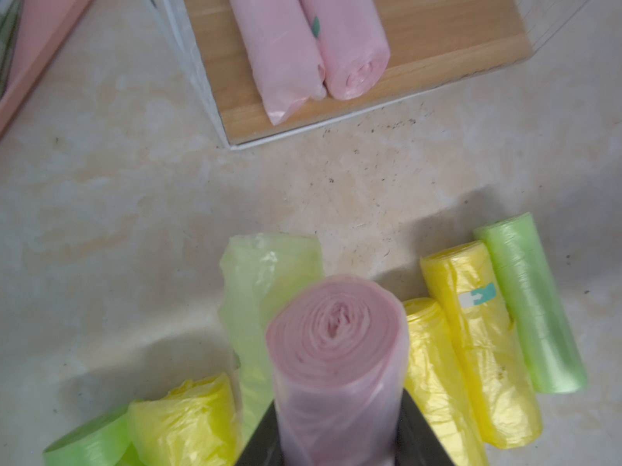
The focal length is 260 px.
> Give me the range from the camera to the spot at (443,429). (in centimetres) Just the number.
15.9
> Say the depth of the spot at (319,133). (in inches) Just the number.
8.9
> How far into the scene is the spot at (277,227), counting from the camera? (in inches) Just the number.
8.5
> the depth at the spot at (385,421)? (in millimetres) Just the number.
64
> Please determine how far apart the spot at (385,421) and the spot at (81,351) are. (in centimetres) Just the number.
23.0
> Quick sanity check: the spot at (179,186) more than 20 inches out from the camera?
No
